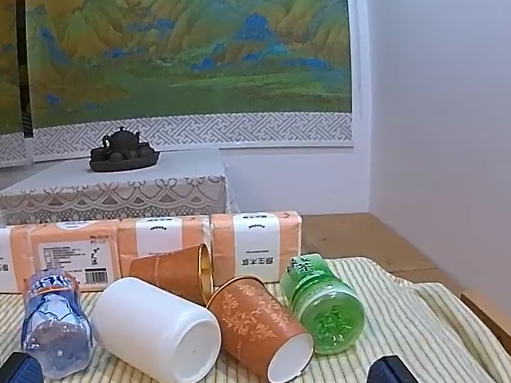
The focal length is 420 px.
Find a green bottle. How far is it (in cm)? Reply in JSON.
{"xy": [324, 303], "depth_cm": 35.9}
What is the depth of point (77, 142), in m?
1.82
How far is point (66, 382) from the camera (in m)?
0.35
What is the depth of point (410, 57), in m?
1.33
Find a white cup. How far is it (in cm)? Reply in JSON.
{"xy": [168, 337], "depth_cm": 31.3}
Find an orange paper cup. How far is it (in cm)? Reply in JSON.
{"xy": [267, 340], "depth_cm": 32.5}
